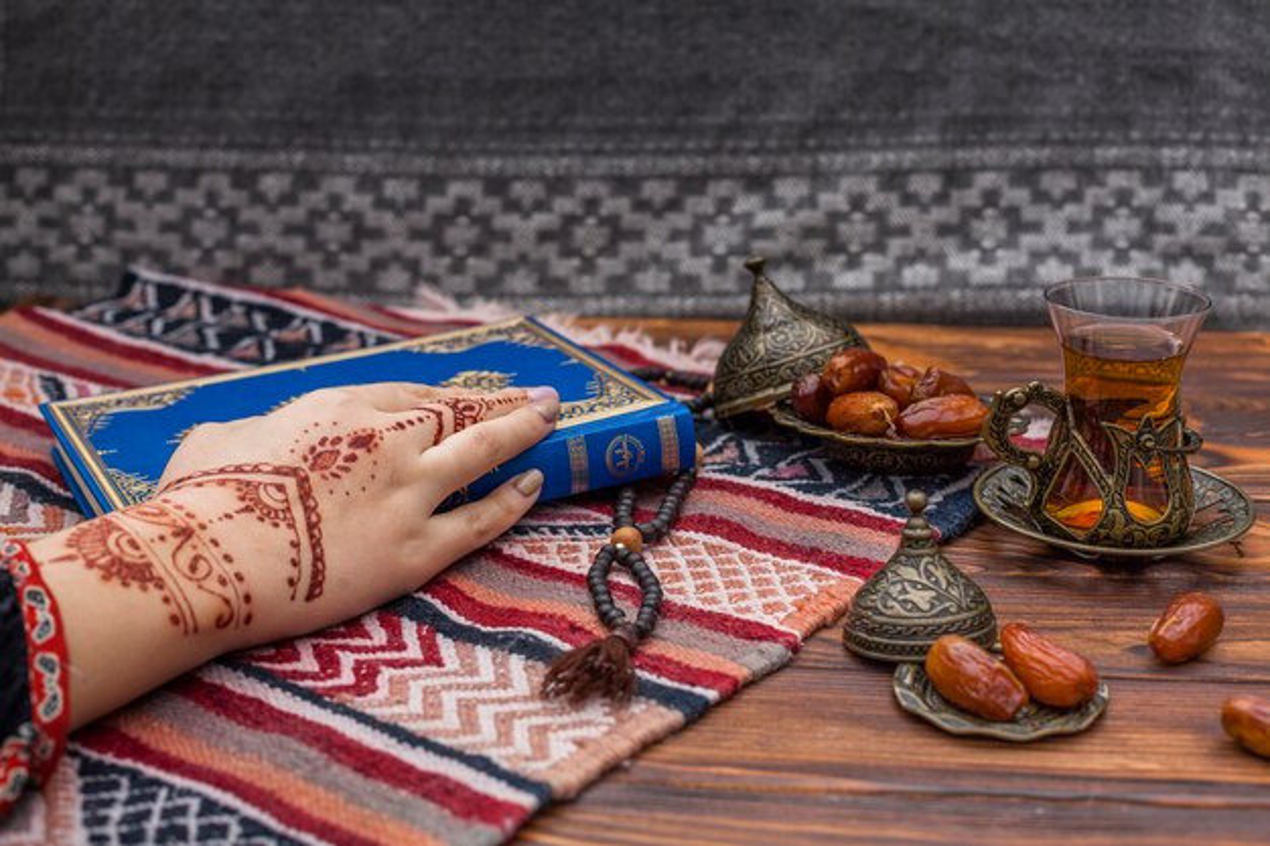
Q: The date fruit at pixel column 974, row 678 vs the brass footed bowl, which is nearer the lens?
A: The date fruit.
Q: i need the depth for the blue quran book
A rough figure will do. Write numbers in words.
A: One hundred three centimetres.
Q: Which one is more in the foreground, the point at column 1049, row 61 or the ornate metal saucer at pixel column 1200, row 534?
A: The ornate metal saucer at pixel column 1200, row 534.
